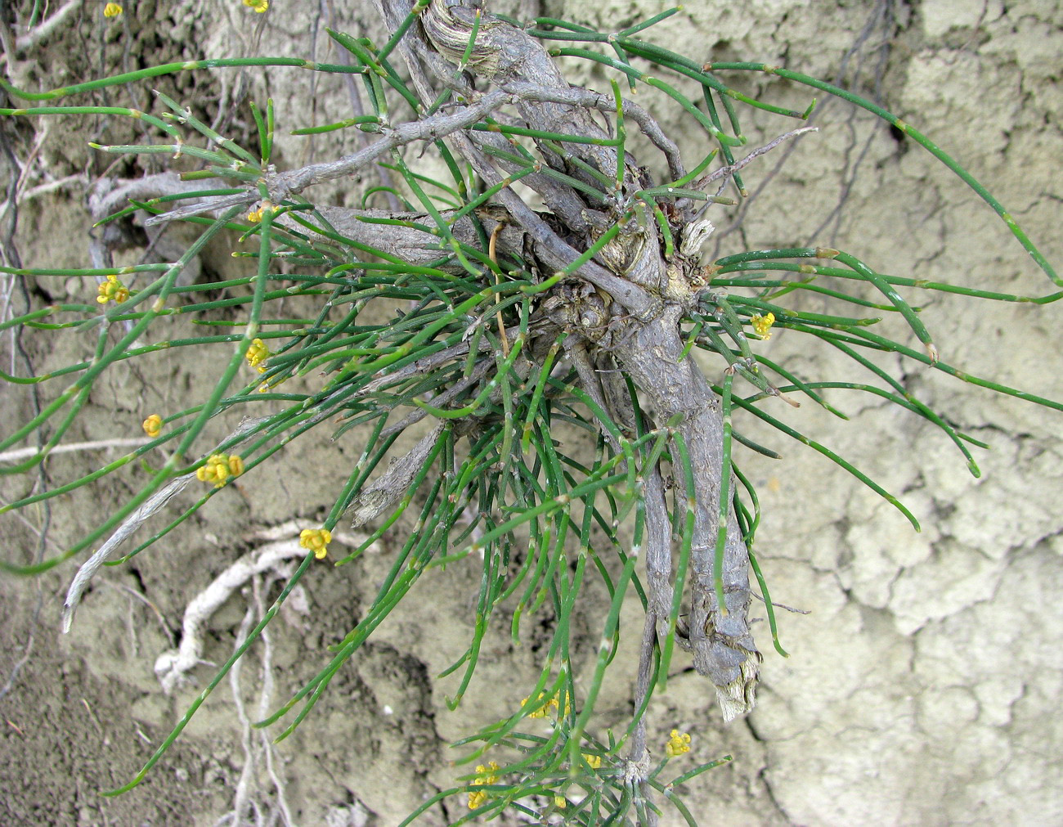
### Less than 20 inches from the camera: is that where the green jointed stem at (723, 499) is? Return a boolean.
True

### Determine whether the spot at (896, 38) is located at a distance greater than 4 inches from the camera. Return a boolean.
True

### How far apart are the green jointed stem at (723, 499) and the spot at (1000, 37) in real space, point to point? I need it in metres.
0.175

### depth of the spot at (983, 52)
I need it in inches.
9.2

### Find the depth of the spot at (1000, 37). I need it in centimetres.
23.2

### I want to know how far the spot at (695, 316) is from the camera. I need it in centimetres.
19.4

